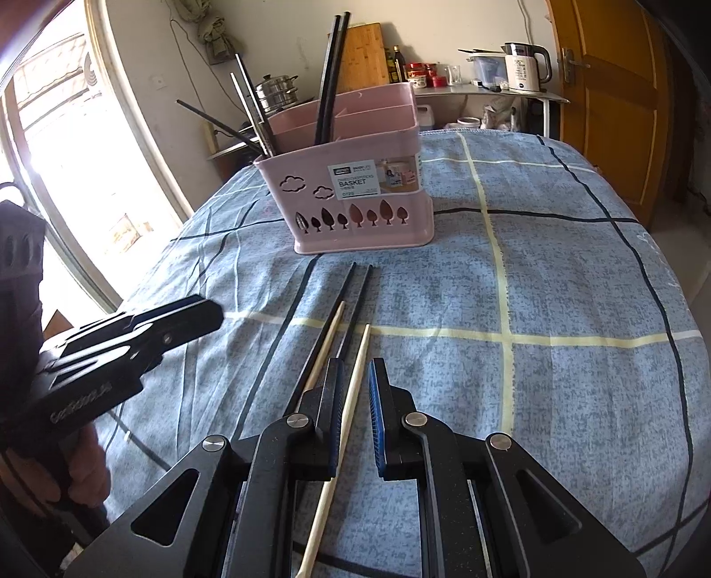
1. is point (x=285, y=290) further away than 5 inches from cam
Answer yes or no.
Yes
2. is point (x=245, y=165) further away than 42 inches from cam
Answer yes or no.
Yes
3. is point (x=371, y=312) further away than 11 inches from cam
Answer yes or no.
No
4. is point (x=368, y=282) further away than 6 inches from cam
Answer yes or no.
Yes
